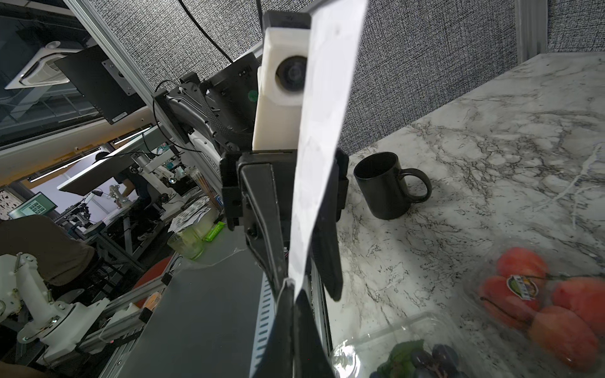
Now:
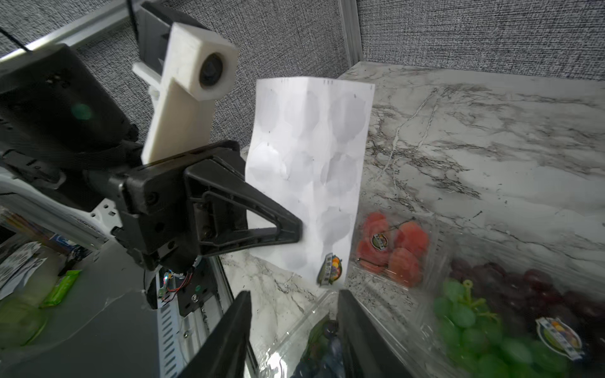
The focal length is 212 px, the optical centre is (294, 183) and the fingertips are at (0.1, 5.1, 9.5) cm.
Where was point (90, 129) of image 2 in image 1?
[252, 110]
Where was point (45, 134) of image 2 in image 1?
[230, 111]
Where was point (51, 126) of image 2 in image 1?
[234, 106]
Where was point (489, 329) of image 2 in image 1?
out of view
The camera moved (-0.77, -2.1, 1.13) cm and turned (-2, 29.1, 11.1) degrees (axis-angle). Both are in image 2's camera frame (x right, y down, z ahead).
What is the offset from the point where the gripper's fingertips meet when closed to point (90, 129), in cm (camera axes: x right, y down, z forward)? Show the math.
In image 1: (252, 110)
Lens distortion: small, but non-square pixels can throw off triangulation
Estimated depth: about 14.9 cm
Right of the camera: about -14.4 cm
Down from the camera: about -3.5 cm
From the fingertips = (right, down, depth) - fingertips = (-14.4, -3.5, 14.9) - (0.1, 5.1, 9.5) = (-14.5, -8.6, 5.4) cm
Between the fingers? no
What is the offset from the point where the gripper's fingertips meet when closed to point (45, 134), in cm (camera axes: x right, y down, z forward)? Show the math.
In image 1: (230, 111)
Lens distortion: small, but non-square pixels can throw off triangulation
Estimated depth: about 13.5 cm
Right of the camera: about -16.0 cm
Down from the camera: about -2.9 cm
From the fingertips = (right, down, depth) - fingertips = (-16.0, -2.9, 13.5) - (0.1, 5.1, 9.5) = (-16.1, -8.0, 4.0) cm
Between the fingers? no
